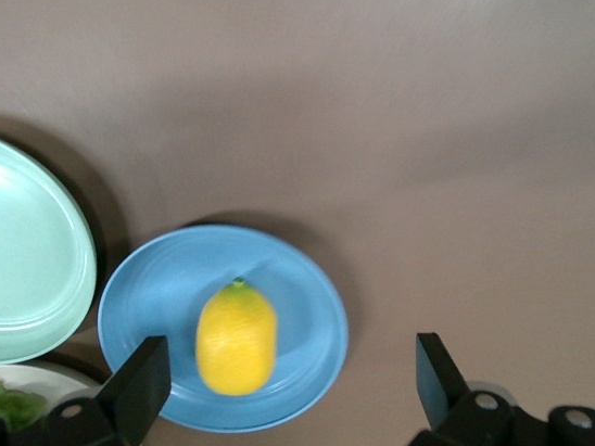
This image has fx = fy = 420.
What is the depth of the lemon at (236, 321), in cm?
31.1
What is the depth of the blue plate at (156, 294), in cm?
35.8
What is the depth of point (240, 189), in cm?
32.0
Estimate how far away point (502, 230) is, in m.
0.331
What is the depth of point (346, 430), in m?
0.401
